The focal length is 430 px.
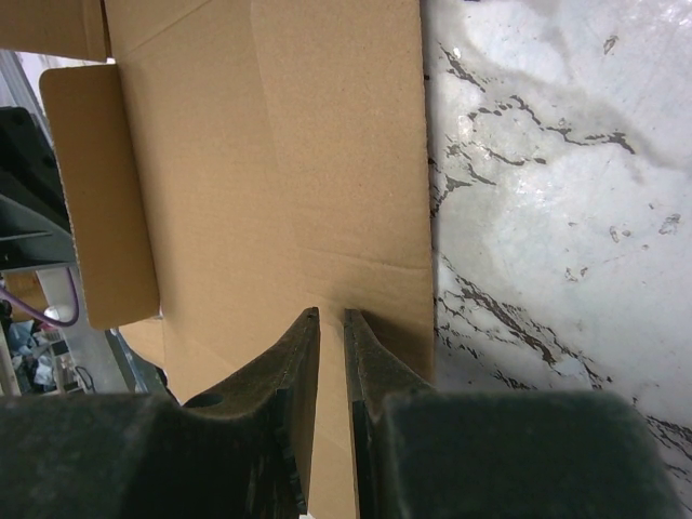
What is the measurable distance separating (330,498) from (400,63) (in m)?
0.19

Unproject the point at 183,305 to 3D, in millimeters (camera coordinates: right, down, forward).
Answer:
(-109, 28, 277)

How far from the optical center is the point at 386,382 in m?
0.08

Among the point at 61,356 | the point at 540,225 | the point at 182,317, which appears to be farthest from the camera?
the point at 61,356

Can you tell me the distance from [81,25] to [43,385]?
215.5 cm

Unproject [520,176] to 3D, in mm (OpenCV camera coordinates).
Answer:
(40, -20, 99)

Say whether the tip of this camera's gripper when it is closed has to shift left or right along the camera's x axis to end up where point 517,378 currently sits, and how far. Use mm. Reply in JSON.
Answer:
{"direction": "right", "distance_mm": 50}

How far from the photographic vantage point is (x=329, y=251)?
15.0 centimetres

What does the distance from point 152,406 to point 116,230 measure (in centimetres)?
27.8

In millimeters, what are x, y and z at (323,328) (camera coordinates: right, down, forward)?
(-10, 26, 166)

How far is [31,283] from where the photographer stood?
208.0 centimetres

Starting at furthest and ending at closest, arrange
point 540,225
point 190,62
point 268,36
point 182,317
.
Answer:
point 182,317 → point 190,62 → point 268,36 → point 540,225

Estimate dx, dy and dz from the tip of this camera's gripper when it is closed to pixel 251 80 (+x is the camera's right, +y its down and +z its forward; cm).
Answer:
(-3.2, -8.9, 1.2)

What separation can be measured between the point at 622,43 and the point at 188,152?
0.629 feet

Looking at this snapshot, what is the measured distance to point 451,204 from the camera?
114mm

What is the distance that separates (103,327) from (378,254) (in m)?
0.23

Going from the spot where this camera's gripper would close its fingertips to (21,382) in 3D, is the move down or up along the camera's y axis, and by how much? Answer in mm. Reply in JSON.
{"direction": "down", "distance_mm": 518}

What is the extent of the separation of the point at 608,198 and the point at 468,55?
0.152ft

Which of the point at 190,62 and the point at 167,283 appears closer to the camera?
the point at 190,62

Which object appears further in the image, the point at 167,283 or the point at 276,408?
the point at 167,283

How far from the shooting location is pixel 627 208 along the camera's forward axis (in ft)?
0.28

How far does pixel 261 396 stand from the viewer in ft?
0.24

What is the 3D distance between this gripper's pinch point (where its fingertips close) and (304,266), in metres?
0.03

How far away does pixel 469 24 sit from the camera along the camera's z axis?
99 millimetres

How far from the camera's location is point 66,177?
250 millimetres

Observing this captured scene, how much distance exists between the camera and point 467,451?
0.098 ft

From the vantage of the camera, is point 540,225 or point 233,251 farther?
point 233,251
